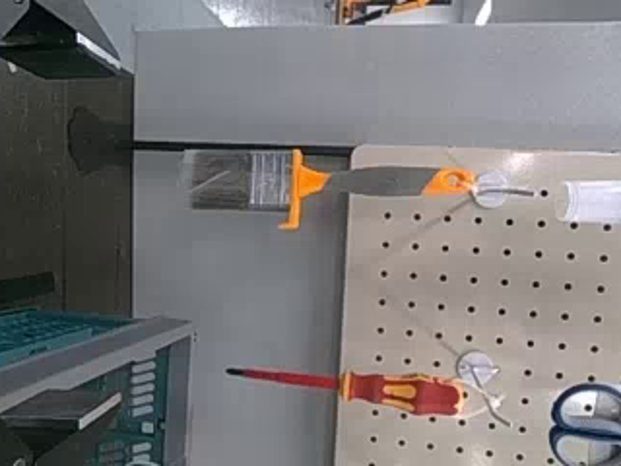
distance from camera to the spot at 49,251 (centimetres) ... 39.5
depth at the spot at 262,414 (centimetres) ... 49.0
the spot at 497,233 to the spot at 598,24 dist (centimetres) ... 22.8
